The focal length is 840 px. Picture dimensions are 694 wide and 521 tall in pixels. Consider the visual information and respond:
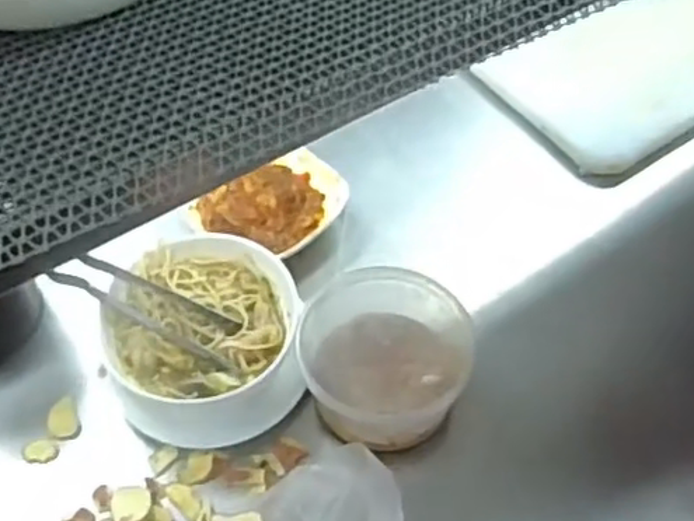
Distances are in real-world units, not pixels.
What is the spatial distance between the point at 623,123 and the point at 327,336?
410mm

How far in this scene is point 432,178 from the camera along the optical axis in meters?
0.974

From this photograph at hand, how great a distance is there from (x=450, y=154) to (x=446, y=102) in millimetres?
60

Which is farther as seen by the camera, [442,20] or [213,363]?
[213,363]

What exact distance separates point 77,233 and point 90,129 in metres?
0.052

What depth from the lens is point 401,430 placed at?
71.8 centimetres

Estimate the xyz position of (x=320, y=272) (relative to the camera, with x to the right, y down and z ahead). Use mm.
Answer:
(-26, 12, 835)

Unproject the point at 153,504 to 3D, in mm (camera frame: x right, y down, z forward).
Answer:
(-162, 205, 704)

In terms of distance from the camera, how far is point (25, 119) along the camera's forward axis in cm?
35.8

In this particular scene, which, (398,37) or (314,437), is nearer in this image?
(398,37)

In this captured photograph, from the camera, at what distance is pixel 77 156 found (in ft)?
1.131

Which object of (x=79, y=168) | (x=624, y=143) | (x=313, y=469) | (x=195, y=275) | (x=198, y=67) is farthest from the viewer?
(x=624, y=143)

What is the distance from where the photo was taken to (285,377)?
765 mm

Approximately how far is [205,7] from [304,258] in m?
0.477

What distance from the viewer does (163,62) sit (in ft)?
1.245

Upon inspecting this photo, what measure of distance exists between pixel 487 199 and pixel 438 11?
0.589m

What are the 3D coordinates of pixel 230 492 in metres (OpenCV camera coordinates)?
(-0.099, 0.197, 0.710)

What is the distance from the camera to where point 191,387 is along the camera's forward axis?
28.67 inches

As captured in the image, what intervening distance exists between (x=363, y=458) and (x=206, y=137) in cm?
38.0

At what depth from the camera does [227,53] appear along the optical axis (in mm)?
381

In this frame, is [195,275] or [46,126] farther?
[195,275]

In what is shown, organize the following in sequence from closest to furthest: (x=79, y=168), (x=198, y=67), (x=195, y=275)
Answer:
(x=79, y=168) < (x=198, y=67) < (x=195, y=275)

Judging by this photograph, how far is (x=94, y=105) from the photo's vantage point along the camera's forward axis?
0.363m
